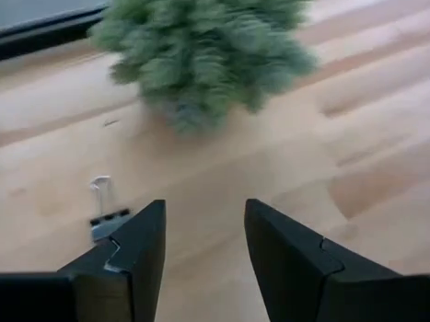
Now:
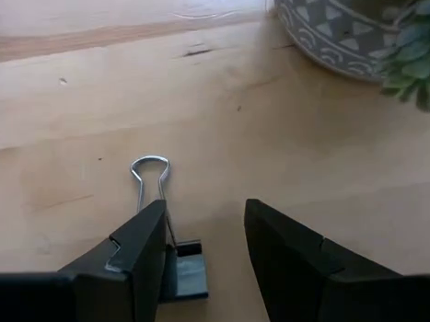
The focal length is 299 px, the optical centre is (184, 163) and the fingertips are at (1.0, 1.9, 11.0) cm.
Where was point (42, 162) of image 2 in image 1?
[41, 192]
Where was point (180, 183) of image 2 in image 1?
[117, 186]
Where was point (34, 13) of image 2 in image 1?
[18, 117]
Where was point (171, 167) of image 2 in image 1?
[110, 180]
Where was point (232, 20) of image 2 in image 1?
[124, 104]
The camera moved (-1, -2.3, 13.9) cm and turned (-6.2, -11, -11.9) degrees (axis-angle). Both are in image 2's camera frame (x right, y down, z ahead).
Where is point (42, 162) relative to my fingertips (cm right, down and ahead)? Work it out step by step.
Same point in image 1: (41, 192)
Lens distortion: small
With the camera's turn undone = (41, 192) rotated by (6.2, 11, 11.9) degrees = (107, 136)
Parallax in x = 107 − 42 = 65 px
Pixels from centre = 107 − 184 = -77 px
Depth = (focal length × move right − pixels from centre × move ahead) ÷ parallax = (299 × (-1) − (-77) × 13.9) ÷ 65 = (-299 − (-1070.3)) ÷ 65 = 771.3 ÷ 65 = 11.9 cm
Right of the camera = (x − centre x) × depth ÷ focal length = (42 − 184) × 11.9 ÷ 299 = -5.7 cm
Down from the camera = (y − centre y) × depth ÷ focal length = (162 − 163) × 11.9 ÷ 299 = 0.0 cm
Offset = (right, down, depth) − fingertips = (-5.7, 0.0, 11.9) − (1.0, 1.9, 11.0) = (-6.7, -1.9, 0.9) cm
Between the fingers? no
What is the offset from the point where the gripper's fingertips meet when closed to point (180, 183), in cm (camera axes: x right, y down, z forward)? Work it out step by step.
Same point in image 1: (117, 186)
Lens distortion: small
With the camera's turn undone = (117, 186) rotated by (6.2, 11, 11.9) degrees = (175, 145)
Parallax in y = 145 − 183 = -38 px
Pixels from centre = 145 − 163 = -18 px
Depth = (focal length × move down − pixels from centre × move ahead) ÷ parallax = (299 × (-2.3) − (-18) × 13.9) ÷ (-38) = (-687.7 − (-250.2)) ÷ (-38) = -437.5 ÷ (-38) = 11.5 cm
Right of the camera = (x − centre x) × depth ÷ focal length = (180 − 184) × 11.5 ÷ 299 = -0.2 cm
Down from the camera = (y − centre y) × depth ÷ focal length = (183 − 163) × 11.5 ÷ 299 = 0.8 cm
Offset = (right, down, depth) − fingertips = (-0.2, 0.8, 11.5) − (1.0, 1.9, 11.0) = (-1.2, -1.1, 0.5) cm
Between the fingers? maybe
